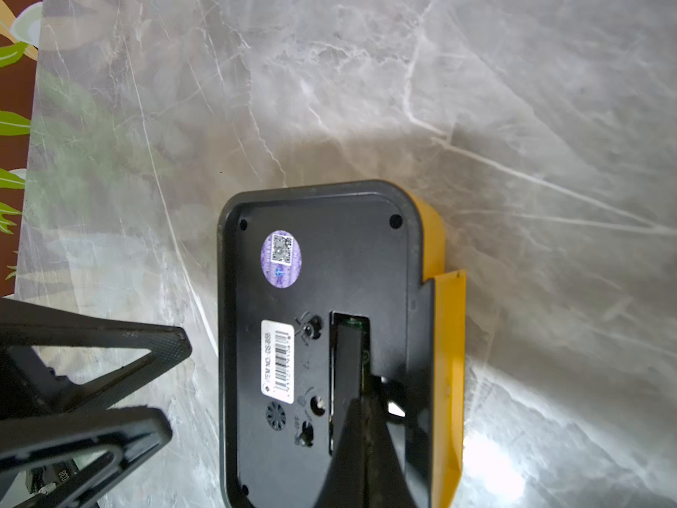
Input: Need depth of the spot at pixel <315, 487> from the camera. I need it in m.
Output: 0.121 m
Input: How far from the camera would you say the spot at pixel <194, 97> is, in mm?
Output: 213 mm
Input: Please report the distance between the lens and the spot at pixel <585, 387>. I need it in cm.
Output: 9.9 cm
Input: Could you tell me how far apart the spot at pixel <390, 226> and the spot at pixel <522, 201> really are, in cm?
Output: 5.6 cm
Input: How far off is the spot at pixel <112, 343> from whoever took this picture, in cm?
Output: 13.0 cm
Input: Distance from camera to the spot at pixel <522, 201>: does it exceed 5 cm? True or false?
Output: true
